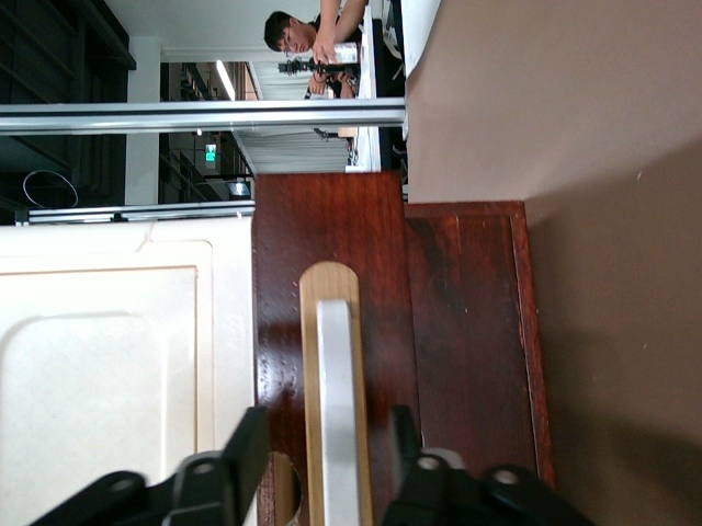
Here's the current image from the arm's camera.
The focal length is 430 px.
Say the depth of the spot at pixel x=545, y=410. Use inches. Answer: Approx. 11.9 in
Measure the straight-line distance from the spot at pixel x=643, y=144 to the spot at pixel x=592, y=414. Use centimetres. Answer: Approx. 15.0 cm
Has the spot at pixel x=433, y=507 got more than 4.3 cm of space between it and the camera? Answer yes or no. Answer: Yes
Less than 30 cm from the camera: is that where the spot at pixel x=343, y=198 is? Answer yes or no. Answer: Yes
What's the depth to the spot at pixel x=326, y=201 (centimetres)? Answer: Approx. 22.5 cm
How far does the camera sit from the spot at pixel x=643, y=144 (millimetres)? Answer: Approx. 193 mm
